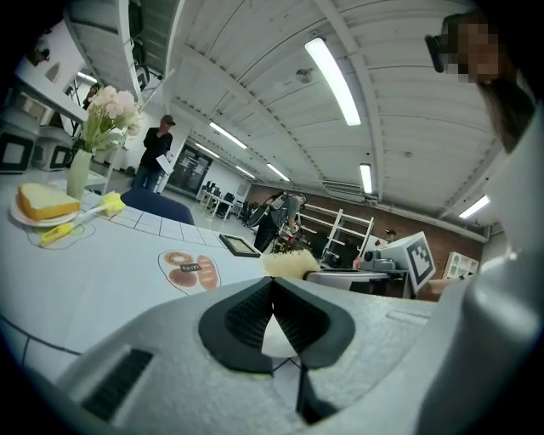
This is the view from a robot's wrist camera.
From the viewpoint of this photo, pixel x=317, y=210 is 427.6 centimeters away.
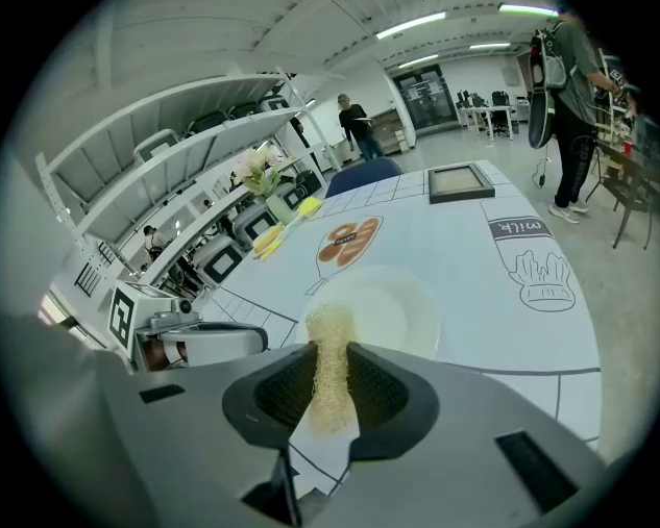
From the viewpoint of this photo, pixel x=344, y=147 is 398.7 centimeters away.
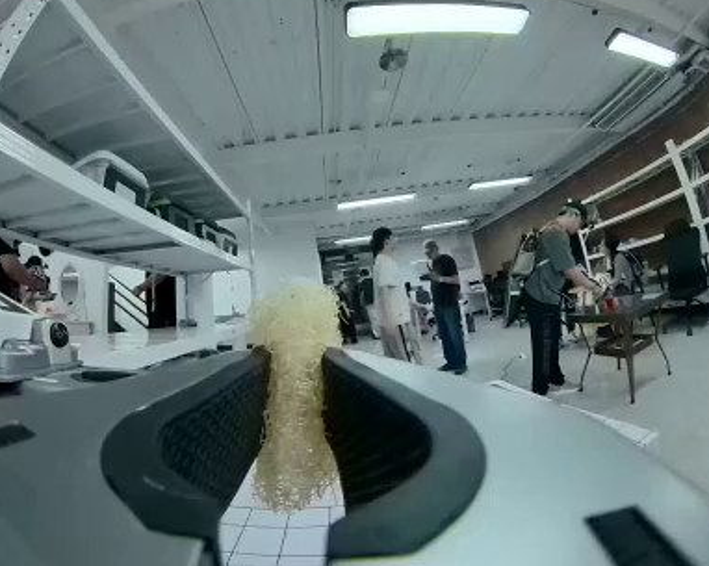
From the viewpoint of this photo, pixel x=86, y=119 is 62.3 centimeters away.
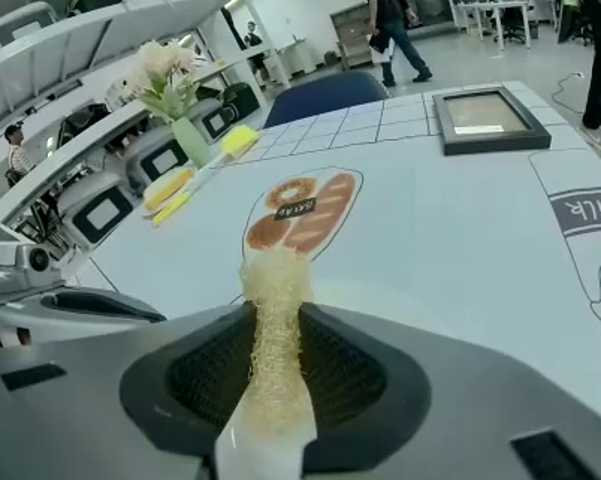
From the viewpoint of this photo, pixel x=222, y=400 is 8.3 centimeters away.
